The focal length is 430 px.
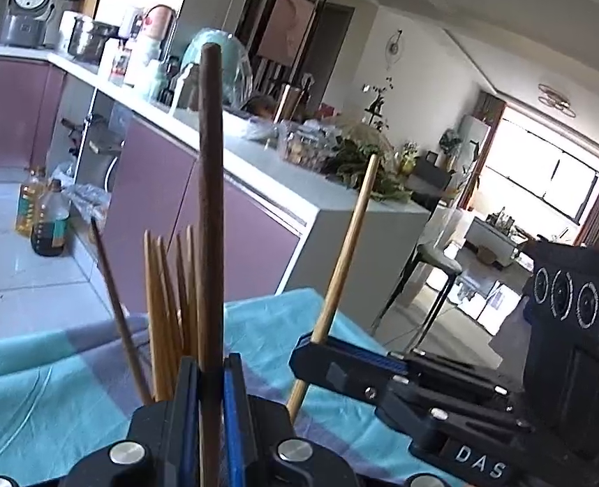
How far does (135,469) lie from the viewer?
6.8 cm

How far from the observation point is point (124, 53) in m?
1.672

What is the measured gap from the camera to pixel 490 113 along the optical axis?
19.515 ft

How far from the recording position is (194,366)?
0.356 feet

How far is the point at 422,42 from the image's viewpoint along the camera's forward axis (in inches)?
193.05

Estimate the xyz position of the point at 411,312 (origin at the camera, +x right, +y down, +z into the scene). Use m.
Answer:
(0.856, 0.503, 3.145)

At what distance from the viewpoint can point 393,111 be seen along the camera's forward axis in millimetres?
5097

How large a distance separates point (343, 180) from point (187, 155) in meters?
0.427

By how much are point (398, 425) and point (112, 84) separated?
156.8 cm

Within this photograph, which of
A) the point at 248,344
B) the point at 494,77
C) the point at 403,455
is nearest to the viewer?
the point at 403,455

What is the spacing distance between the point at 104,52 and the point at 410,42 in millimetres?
4091

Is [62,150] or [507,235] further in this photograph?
[507,235]

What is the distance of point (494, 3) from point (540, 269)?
3.700m

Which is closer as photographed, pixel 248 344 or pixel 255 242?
pixel 248 344

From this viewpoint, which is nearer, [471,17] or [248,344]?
[248,344]

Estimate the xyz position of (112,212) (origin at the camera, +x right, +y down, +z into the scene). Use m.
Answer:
(-0.676, -0.120, 1.460)

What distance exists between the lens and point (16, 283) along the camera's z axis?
140.3 centimetres

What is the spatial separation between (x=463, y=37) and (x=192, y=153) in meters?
4.482

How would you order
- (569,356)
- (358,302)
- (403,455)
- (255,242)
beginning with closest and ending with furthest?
(569,356), (403,455), (255,242), (358,302)

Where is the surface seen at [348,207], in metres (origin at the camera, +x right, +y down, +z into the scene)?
(0.111, -0.080, 0.954)

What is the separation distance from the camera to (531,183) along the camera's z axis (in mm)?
5573

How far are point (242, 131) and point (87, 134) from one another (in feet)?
2.727

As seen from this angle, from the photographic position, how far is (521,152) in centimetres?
563.9
